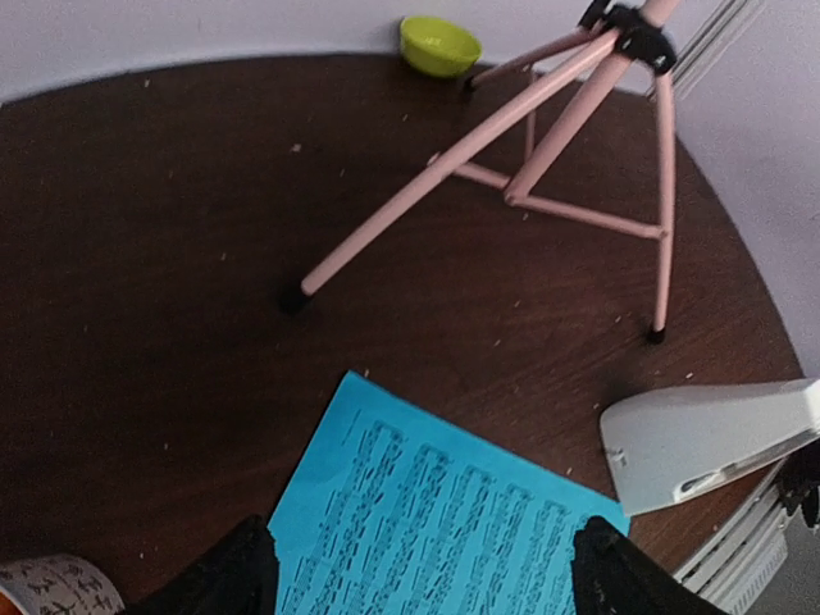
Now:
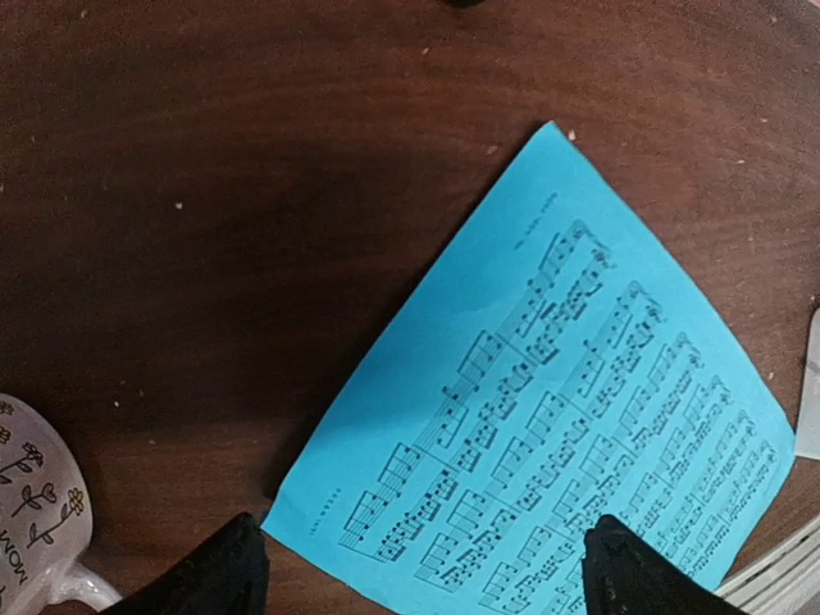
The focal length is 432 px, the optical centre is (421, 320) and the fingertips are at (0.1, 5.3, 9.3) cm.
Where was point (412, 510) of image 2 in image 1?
[319, 596]
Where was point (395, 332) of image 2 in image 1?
[287, 499]
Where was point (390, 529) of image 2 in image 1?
[309, 611]
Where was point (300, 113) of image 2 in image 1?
[218, 391]
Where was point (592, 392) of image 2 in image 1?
[412, 513]
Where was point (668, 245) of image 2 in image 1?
[444, 416]
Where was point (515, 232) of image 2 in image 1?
[340, 436]
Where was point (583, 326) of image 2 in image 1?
[395, 477]
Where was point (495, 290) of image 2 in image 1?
[335, 468]
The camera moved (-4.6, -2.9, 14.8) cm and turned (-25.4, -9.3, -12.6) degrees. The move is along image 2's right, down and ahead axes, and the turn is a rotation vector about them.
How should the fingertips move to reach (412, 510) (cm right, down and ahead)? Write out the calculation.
In image 1: (319, 596)
Lens distortion: too large to triangulate
Depth ≈ 16.5 cm
Right of the camera ≈ -0.4 cm
Down from the camera ≈ 7.8 cm
From the fingertips = (right, down, depth) - fingertips = (-0.4, 7.8, 16.5) - (0.1, 5.3, 9.3) = (-0.5, 2.5, 7.2) cm
Between the fingers? no
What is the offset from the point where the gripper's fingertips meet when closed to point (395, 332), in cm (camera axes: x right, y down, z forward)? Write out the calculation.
In image 1: (287, 499)
Lens distortion: too large to triangulate
Depth ≈ 15.8 cm
Right of the camera = (x - centre x) · depth / focal length = (395 - 421) · 15.8 / 432 = -1.0 cm
Down from the camera = (y - centre y) · depth / focal length = (332 - 320) · 15.8 / 432 = 0.4 cm
From the fingertips = (right, down, depth) - fingertips = (-1.0, 0.4, 15.8) - (0.1, 5.3, 9.3) = (-1.1, -4.9, 6.5) cm
Between the fingers? no
